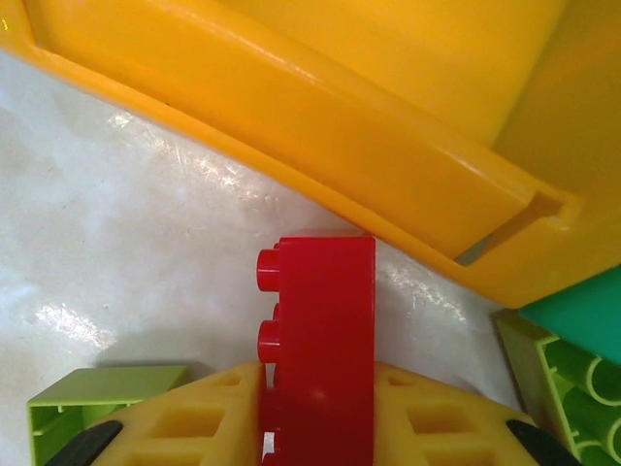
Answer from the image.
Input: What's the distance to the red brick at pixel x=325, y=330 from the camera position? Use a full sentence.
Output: In this image, the depth of the red brick at pixel x=325, y=330 is roughly 7.5cm.
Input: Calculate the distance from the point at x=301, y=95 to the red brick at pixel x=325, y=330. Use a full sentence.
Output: The distance separating the point at x=301, y=95 and the red brick at pixel x=325, y=330 is roughly 4.4cm.
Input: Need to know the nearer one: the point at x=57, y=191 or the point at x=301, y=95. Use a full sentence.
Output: Comparing how far the point at x=57, y=191 and the point at x=301, y=95 are from the camera, the nearer is the point at x=301, y=95.
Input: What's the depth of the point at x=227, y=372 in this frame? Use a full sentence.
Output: The point at x=227, y=372 appears at a camera distance of 8.3cm.
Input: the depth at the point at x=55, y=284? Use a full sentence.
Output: Measured from the camera, the point at x=55, y=284 is 10.8cm away.
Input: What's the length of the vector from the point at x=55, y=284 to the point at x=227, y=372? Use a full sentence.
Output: A string stretched from the point at x=55, y=284 to the point at x=227, y=372 would measure 6.2cm.
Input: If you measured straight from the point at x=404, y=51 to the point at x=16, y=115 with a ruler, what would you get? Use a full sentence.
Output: The vector from the point at x=404, y=51 to the point at x=16, y=115 has a length of 10.7cm.
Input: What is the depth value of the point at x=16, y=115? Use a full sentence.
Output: From the viewpoint of this photo, the point at x=16, y=115 is 10.5cm away.
